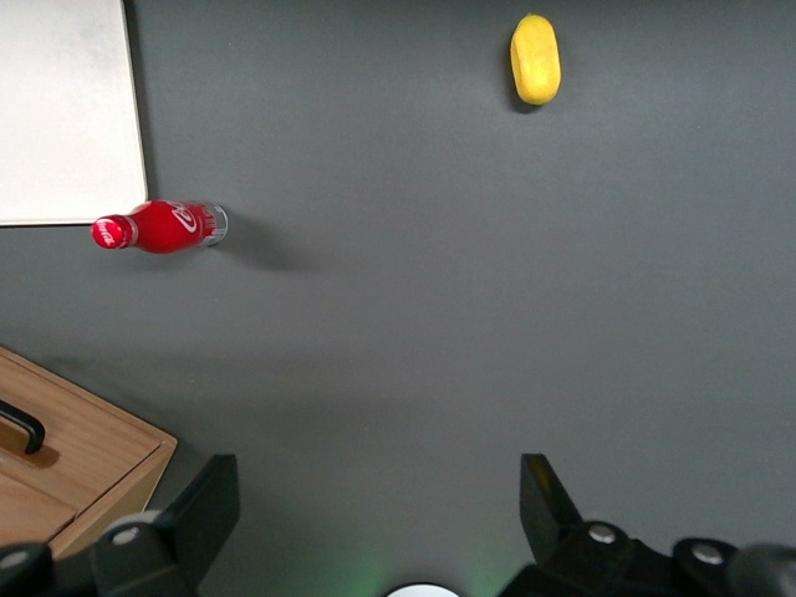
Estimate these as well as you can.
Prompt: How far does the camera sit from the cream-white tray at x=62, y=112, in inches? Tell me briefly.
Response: The depth of the cream-white tray at x=62, y=112 is 21.4 inches.

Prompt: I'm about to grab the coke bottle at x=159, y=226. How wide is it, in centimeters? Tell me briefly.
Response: Side to side, the width of the coke bottle at x=159, y=226 is about 5.2 centimeters.

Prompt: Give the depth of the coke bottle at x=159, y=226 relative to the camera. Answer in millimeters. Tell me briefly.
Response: The camera sees the coke bottle at x=159, y=226 at a depth of 442 millimeters.

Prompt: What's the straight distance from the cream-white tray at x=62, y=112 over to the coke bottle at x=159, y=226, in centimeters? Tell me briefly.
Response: The distance from the cream-white tray at x=62, y=112 to the coke bottle at x=159, y=226 is 24.2 centimeters.

